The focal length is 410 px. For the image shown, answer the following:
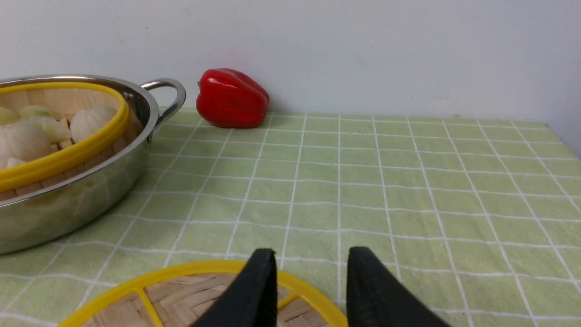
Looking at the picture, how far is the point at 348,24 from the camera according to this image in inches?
18.90

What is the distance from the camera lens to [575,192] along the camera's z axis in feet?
1.284

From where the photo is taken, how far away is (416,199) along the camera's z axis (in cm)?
38.5

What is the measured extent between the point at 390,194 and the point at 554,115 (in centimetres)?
28.4

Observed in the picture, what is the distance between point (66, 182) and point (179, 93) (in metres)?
0.169

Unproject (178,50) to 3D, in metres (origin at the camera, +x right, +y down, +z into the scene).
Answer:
(-0.140, -0.147, 0.519)

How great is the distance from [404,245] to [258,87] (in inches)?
10.99

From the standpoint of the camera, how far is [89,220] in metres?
0.346

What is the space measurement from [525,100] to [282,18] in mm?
315

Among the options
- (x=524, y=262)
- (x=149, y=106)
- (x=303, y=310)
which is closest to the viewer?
(x=303, y=310)

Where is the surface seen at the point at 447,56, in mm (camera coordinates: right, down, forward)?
(186, -132, 491)

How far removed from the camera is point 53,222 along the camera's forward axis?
1.037 ft

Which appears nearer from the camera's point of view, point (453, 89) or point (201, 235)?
point (201, 235)

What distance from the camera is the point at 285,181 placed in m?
0.410

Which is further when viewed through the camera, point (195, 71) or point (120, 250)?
point (195, 71)

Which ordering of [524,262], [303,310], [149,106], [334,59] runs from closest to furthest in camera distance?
[303,310]
[524,262]
[149,106]
[334,59]

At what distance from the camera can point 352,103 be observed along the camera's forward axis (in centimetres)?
53.8

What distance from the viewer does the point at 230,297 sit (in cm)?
7.8

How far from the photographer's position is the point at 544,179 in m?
0.411

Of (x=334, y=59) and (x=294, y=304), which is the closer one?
(x=294, y=304)

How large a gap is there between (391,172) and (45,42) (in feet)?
1.513

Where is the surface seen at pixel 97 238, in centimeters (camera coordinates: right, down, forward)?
(-15.8, 5.8, 33.8)

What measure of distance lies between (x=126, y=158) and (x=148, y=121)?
50 mm
